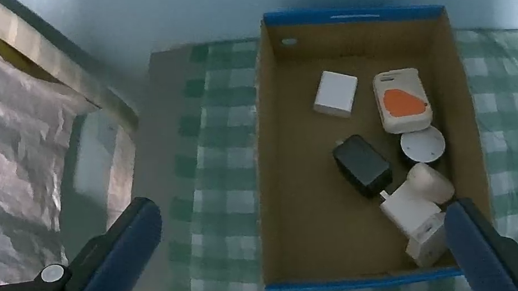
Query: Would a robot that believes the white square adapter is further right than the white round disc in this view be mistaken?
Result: yes
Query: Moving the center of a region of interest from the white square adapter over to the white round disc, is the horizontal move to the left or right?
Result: right
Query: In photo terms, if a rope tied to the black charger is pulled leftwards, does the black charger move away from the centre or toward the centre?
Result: toward the centre
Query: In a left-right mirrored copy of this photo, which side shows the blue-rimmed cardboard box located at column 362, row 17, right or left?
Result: left
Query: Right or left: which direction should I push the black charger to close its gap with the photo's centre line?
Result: left
